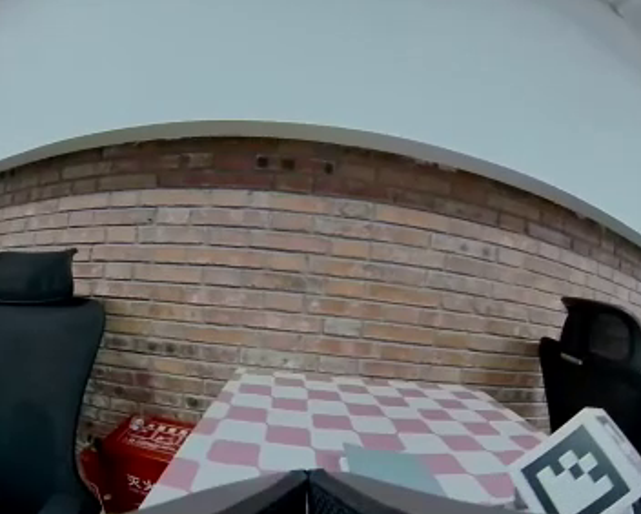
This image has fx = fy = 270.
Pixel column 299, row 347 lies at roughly 78.1 cm from the camera.
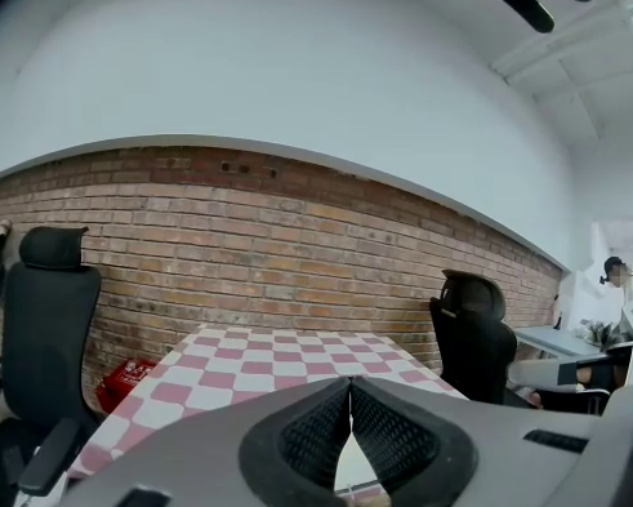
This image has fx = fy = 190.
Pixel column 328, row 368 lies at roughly 49.9 cm from the camera.
